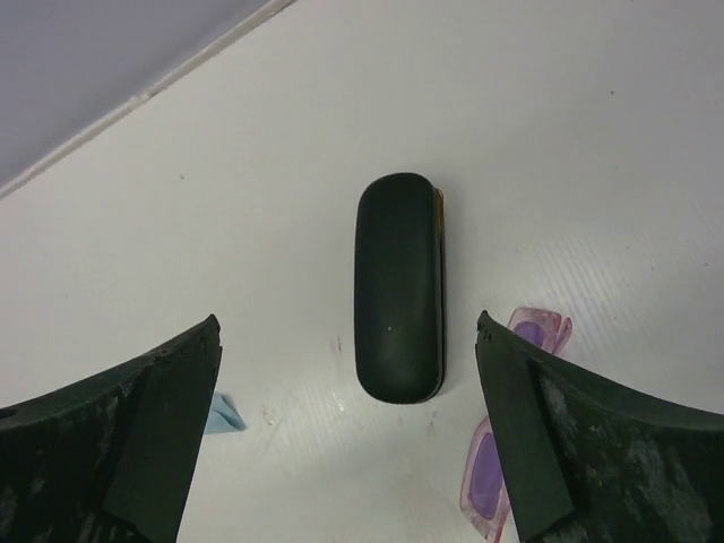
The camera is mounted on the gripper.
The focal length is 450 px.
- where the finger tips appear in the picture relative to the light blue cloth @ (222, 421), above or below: Above.
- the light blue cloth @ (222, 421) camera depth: 36.4 cm.
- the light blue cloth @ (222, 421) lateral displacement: 11.1 cm to the left.
